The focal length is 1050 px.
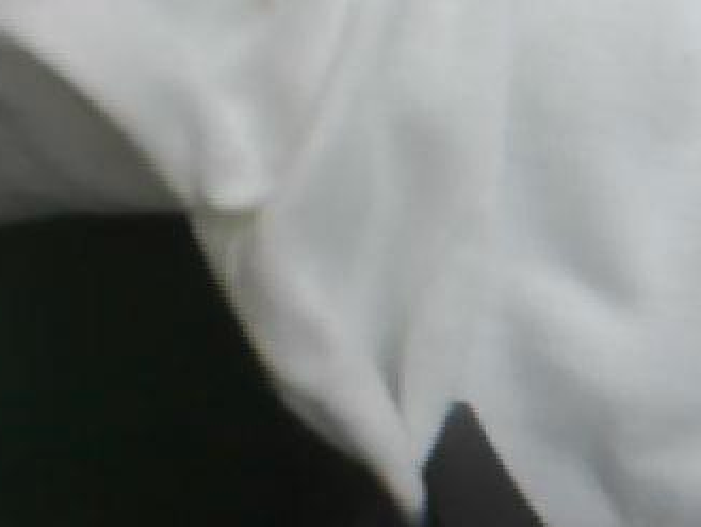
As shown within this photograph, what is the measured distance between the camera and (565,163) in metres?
0.131

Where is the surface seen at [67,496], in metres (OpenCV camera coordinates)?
(-0.031, 0.026, 0.121)

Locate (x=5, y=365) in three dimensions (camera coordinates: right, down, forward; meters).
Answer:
(-0.038, 0.011, 0.119)

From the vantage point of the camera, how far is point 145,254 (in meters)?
0.118

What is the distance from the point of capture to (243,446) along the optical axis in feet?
0.400

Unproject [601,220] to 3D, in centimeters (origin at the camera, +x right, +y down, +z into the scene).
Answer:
(3.2, -0.5, 13.1)

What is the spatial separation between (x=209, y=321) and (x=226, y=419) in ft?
0.037

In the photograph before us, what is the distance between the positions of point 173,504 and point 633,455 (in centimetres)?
5.6

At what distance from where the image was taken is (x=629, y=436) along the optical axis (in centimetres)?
13.1

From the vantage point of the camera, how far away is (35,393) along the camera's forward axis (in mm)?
119

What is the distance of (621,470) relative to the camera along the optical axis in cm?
13.2

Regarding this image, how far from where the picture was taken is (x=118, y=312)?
0.119 m

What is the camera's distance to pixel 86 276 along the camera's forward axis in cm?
11.8

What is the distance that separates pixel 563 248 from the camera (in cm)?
13.1
